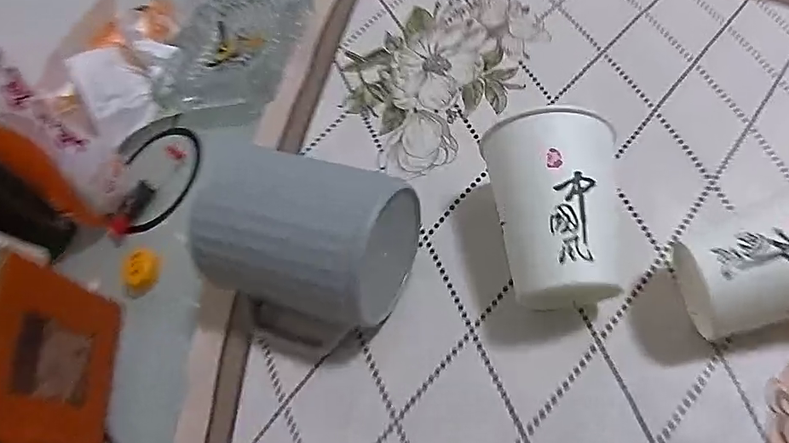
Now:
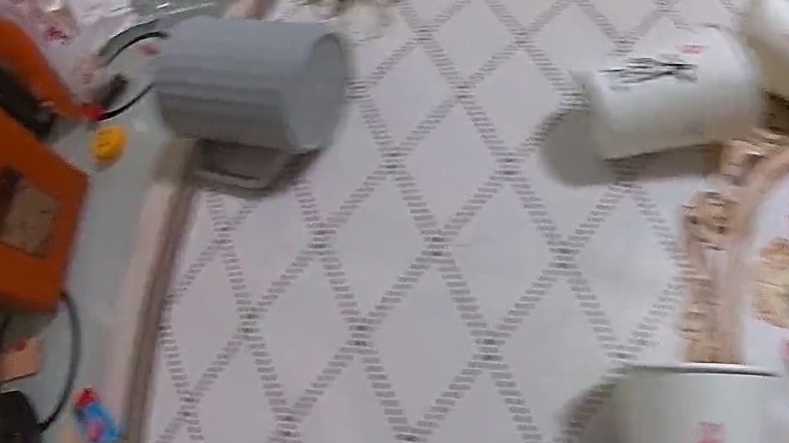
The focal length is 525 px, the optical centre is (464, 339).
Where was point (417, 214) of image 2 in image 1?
[499, 396]
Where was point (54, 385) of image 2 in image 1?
out of view
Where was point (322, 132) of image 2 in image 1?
[390, 297]
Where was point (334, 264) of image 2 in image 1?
out of view
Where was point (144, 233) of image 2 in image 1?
[192, 387]
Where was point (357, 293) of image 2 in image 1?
out of view
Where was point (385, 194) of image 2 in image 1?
[463, 368]
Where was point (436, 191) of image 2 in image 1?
[519, 369]
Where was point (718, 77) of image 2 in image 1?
out of view
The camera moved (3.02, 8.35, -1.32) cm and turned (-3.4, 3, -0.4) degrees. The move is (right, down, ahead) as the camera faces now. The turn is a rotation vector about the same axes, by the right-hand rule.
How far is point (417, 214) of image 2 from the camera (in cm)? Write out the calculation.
Same point in image 1: (499, 396)
Lens distortion: small
Corrected for the turn = (499, 396) rotated by (3.4, -3, 0.4) degrees = (471, 365)
Parallax in y = 365 − 214 = 151 px
Pixels from centre = 365 − 339 = 26 px
Depth = (focal length × move down − pixels from centre × move ahead) / parallax = (525 × 8.35 − 26 × (-1.32)) / 151 = (4383.75 − (-34.32)) / 151 = 4418.07 / 151 = 29.3 cm
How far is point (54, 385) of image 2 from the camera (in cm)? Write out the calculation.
Same point in image 1: out of view, so can't triangulate
Depth by eye ≈ 29.4 cm
